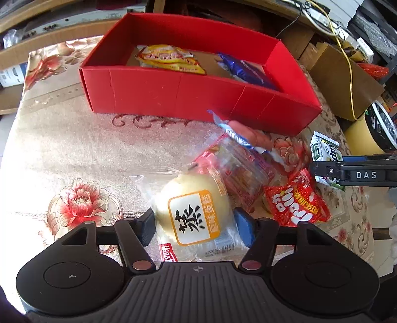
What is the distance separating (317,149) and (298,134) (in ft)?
0.181

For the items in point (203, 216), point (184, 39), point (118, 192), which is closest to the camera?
point (203, 216)

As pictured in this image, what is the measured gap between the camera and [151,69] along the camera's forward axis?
149mm

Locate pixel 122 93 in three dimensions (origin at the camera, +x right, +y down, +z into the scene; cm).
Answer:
(-7.8, -7.7, 17.1)

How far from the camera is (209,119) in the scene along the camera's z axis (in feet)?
0.708

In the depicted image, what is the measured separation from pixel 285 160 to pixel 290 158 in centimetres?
1.2

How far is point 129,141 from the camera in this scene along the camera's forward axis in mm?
189

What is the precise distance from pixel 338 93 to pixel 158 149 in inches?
24.03

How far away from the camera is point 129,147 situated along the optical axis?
0.186 m

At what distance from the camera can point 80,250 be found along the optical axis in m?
0.061

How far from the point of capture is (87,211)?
14.9 cm

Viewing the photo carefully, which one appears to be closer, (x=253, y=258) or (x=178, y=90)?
(x=253, y=258)

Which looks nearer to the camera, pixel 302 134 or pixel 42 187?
pixel 42 187

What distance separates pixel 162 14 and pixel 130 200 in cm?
29.1

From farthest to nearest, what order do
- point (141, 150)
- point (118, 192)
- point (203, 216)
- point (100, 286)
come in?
point (141, 150) > point (118, 192) > point (203, 216) > point (100, 286)

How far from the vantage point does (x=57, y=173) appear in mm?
154

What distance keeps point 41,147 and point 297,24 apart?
65.1 centimetres

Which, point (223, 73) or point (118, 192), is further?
point (223, 73)

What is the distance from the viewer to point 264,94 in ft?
0.568

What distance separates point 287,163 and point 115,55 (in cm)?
28.0

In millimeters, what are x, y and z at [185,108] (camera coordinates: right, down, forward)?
(-14, -65, 197)

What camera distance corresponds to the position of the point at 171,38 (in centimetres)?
26.5

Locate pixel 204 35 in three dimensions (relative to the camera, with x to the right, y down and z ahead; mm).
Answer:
(10, -228, 264)
